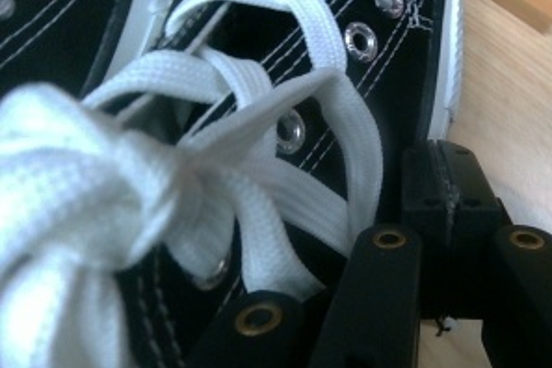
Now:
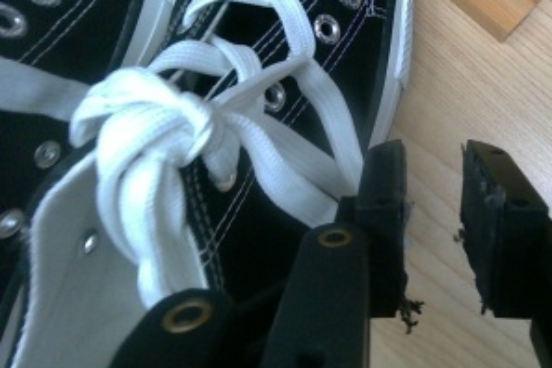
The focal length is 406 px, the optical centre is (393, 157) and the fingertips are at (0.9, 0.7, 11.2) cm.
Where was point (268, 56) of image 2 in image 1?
[283, 75]
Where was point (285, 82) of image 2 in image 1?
[305, 110]
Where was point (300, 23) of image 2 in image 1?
[326, 31]
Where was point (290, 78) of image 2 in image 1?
[313, 102]
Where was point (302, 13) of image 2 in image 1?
[329, 19]
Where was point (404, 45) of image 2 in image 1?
[455, 65]
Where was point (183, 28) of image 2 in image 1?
[165, 40]
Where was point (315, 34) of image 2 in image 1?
[345, 47]
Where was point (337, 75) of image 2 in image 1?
[373, 102]
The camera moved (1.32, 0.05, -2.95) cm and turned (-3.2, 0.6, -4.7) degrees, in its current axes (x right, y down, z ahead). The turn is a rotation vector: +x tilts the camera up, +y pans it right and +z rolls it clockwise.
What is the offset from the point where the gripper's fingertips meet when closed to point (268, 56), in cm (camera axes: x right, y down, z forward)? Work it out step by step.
Same point in image 1: (283, 75)
Lens distortion: small
With the camera's turn undone = (283, 75) rotated by (3.2, -0.6, 4.7) degrees = (285, 42)
Disparity in x = 285 - 268 = 17 px
Pixels from centre = 285 - 393 = -108 px
Depth = (focal length * move right - pixels from centre * move ahead) / disparity = (406 * 1.32 - (-108) * (-2.95)) / 17 = (535.92 - 318.6) / 17 = 217.32 / 17 = 12.8 cm
Right of the camera = (x - centre x) * depth / focal length = (268 - 393) * 12.8 / 406 = -3.9 cm
Down from the camera = (y - centre y) * depth / focal length = (56 - 157) * 12.8 / 406 = -3.2 cm
From the fingertips = (right, down, depth) - fingertips = (-3.9, -3.2, 12.8) - (0.9, 0.7, 11.2) = (-4.8, -3.9, 1.6) cm
Is that point where the fingertips would close? no
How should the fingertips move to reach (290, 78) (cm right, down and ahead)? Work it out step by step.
Same point in image 1: (313, 102)
Lens distortion: small
With the camera's turn undone = (313, 102) rotated by (3.2, -0.6, 4.7) degrees = (314, 72)
Disparity in x = 314 - 290 = 24 px
Pixels from centre = 314 - 393 = -79 px
Depth = (focal length * move right - pixels from centre * move ahead) / disparity = (406 * 1.32 - (-79) * (-2.95)) / 24 = (535.92 - 233.05) / 24 = 302.87 / 24 = 12.6 cm
Right of the camera = (x - centre x) * depth / focal length = (290 - 393) * 12.6 / 406 = -3.2 cm
Down from the camera = (y - centre y) * depth / focal length = (78 - 157) * 12.6 / 406 = -2.5 cm
From the fingertips = (right, down, depth) - fingertips = (-3.2, -2.5, 12.6) - (0.9, 0.7, 11.2) = (-4.1, -3.2, 1.4) cm
Is that point where the fingertips would close? no
